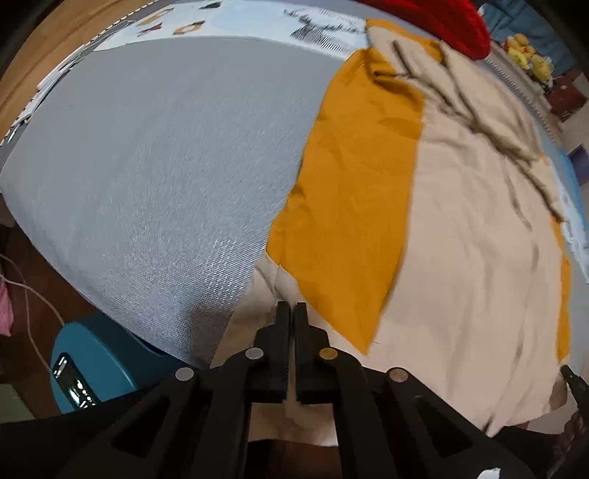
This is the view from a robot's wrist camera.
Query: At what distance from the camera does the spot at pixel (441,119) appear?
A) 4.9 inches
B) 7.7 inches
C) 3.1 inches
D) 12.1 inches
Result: B
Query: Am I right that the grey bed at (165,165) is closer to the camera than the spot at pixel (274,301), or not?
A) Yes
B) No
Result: B
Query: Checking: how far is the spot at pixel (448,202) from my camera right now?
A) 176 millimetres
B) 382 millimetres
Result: A
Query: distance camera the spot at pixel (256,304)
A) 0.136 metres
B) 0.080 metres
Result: A
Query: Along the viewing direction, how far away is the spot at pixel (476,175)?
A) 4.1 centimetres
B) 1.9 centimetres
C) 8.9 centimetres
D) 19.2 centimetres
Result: D
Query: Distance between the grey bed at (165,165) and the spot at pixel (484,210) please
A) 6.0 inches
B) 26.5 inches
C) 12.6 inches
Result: C
